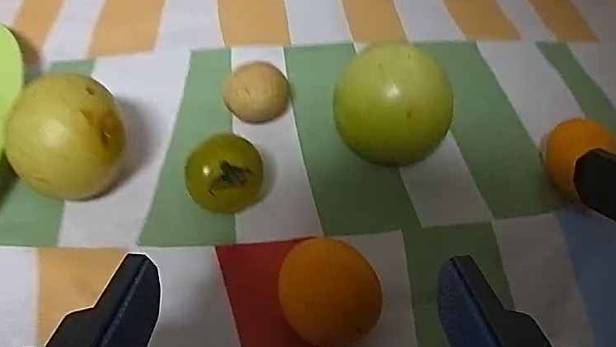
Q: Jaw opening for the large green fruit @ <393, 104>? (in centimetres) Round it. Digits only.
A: 5
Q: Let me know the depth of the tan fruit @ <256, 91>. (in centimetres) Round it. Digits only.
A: 21
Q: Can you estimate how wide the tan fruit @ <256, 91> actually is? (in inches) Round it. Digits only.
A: 1
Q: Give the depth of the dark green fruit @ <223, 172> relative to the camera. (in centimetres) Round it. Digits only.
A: 18
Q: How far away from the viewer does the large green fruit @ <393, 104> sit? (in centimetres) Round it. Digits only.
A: 19
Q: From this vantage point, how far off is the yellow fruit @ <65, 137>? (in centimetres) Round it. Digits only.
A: 17
